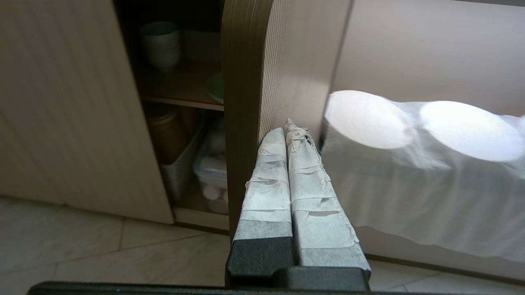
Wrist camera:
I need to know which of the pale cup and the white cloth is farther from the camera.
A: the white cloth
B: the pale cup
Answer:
B
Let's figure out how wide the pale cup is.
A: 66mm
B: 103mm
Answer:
B
